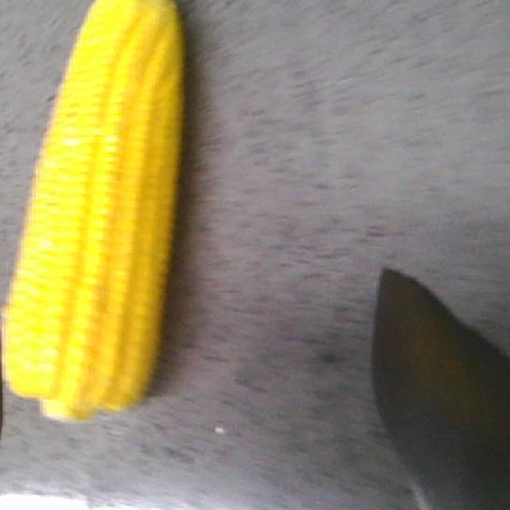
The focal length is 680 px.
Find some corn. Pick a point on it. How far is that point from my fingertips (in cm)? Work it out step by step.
Where the fingertips would meet: pixel (195, 349), depth ≈ 11.7 cm
Corn: pixel (86, 302), depth ≈ 21.4 cm
Ahead = object depth − fingertip depth = 21.4 − 11.7 = 9.7 cm
Right of the fingertips ≈ -3.2 cm
Down from the fingertips ≈ 1.2 cm
Straight-line distance = √(ahead² + right² + down²) = √(9.7² + (-3.2)² + 1.2²) = 10.3 cm
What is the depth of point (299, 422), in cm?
22.7
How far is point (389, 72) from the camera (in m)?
0.265
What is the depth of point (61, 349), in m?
0.209
